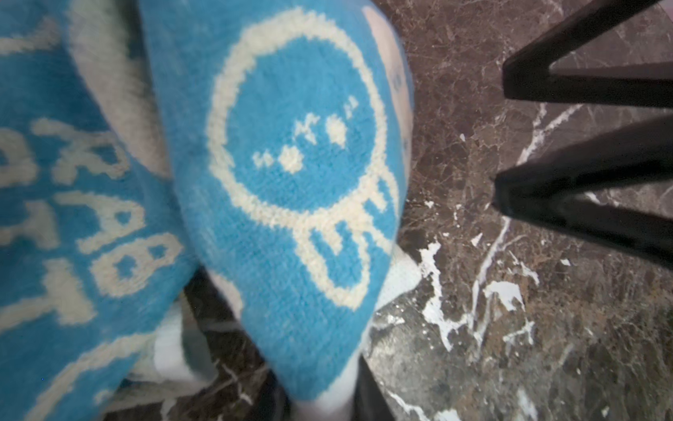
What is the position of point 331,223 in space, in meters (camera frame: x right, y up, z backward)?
(-0.002, -0.003, -0.063)

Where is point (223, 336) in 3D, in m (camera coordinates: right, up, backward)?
(-0.046, -0.048, -0.105)

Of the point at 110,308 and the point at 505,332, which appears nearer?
the point at 110,308

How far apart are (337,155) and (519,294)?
15.8 cm

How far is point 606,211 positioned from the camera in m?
0.08

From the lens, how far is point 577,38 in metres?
0.10

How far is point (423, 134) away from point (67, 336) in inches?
6.78

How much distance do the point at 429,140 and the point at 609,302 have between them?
159 millimetres

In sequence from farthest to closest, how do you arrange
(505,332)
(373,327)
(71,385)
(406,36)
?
1. (406,36)
2. (505,332)
3. (373,327)
4. (71,385)

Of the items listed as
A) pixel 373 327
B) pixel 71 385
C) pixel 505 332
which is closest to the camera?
pixel 71 385

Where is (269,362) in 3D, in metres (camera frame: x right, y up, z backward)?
(-0.016, -0.034, -0.064)

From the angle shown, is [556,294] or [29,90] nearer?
[29,90]

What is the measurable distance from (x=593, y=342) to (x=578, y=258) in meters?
0.05

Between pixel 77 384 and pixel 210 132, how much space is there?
6.3cm

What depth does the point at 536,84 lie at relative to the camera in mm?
113

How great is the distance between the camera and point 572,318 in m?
0.17

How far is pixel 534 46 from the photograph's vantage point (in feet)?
0.34

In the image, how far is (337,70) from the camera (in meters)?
0.06

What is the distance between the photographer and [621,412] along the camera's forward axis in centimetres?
17.3

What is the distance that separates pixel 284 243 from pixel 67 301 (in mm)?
56

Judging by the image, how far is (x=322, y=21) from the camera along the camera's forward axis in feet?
0.20

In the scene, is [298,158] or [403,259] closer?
[298,158]

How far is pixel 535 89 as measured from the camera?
11.5cm
